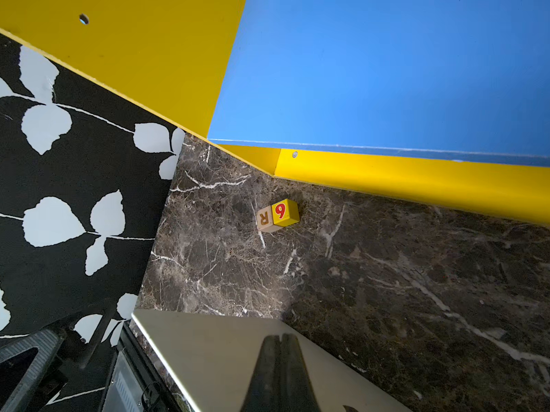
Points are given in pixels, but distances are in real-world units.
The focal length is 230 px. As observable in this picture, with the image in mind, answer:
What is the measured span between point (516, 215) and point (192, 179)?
1.787ft

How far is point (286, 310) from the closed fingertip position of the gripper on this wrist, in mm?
254

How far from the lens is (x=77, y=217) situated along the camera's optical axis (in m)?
0.51

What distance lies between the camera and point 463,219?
0.756 ft

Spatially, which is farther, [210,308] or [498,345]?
[210,308]

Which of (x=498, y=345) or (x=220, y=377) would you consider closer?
(x=220, y=377)

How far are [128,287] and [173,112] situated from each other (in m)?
0.55

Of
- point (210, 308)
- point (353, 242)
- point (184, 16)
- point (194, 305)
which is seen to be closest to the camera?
point (184, 16)

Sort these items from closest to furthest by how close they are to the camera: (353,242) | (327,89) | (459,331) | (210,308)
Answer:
(327,89), (459,331), (353,242), (210,308)

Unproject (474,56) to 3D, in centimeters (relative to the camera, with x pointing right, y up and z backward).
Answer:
(11.4, 8.0, -13.3)

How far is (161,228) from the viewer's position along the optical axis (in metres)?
0.60

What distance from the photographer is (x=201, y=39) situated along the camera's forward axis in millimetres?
257

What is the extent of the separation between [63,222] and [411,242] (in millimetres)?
651

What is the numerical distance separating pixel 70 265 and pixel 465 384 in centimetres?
70.6

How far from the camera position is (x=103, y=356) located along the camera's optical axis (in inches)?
23.81

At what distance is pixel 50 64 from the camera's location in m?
0.45

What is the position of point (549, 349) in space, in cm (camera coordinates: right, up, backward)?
(22.0, -10.8, -18.0)

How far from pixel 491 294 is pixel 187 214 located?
52.3 centimetres

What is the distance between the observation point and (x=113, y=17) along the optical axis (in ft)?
0.65

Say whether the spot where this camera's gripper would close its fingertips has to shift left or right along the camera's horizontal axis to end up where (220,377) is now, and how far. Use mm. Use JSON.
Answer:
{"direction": "left", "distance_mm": 34}

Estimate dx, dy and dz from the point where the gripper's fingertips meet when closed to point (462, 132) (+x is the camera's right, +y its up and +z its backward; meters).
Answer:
(0.103, 0.091, -0.035)

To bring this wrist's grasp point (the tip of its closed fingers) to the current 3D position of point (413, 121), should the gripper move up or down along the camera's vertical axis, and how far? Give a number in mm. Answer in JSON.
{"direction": "up", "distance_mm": 103}

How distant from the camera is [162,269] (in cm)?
55.8

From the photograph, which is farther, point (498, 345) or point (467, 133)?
point (498, 345)

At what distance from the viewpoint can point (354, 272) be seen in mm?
285

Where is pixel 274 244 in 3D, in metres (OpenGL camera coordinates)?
(0.000, -0.058, -0.369)

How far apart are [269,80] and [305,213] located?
0.18m
